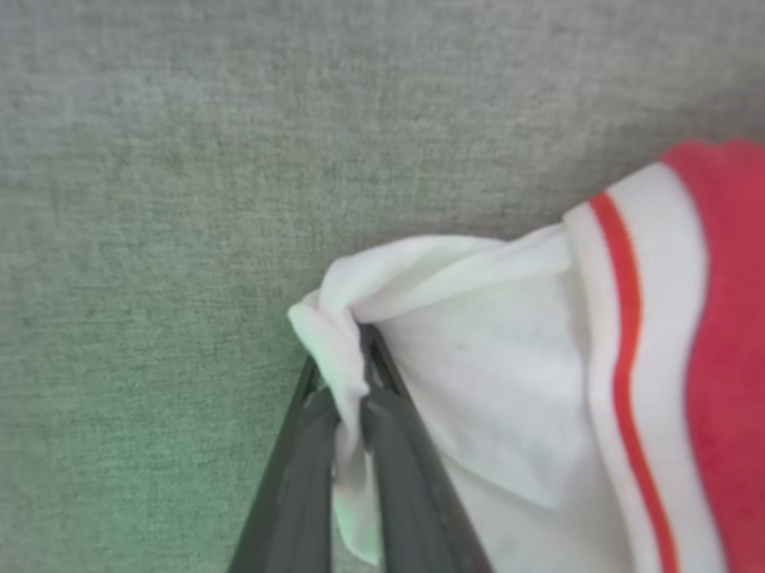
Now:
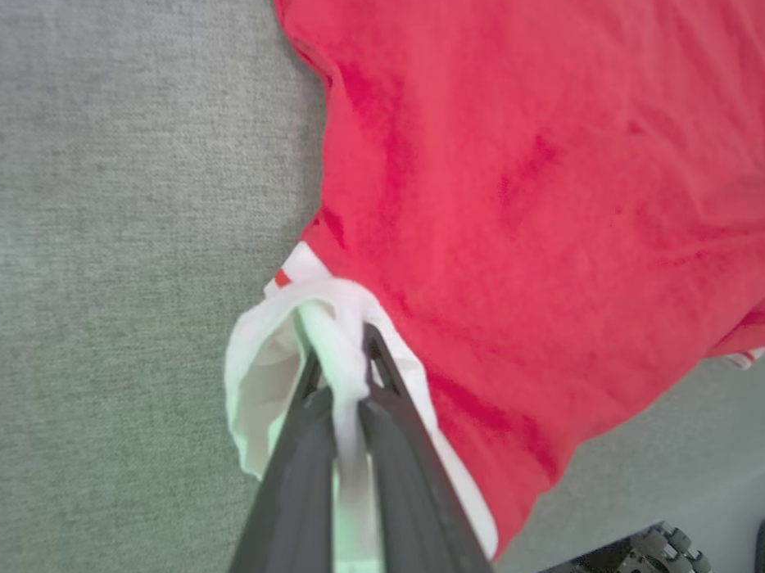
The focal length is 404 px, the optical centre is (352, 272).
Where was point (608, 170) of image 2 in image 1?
out of view
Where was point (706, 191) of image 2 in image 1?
out of view
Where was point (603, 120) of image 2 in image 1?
out of view
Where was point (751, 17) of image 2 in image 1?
out of view
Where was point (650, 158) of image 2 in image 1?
out of view
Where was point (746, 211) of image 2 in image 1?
out of view
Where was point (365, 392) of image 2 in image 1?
on the gripper
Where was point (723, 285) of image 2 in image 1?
out of view
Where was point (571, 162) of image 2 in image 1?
out of view
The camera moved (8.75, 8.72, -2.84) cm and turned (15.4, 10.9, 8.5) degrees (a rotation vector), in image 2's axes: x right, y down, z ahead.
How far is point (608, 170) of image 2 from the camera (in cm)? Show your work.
Same point in image 1: out of view, so can't triangulate
Depth: about 14.8 cm
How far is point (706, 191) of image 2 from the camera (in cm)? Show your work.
Same point in image 1: out of view, so can't triangulate
Depth: about 16.7 cm
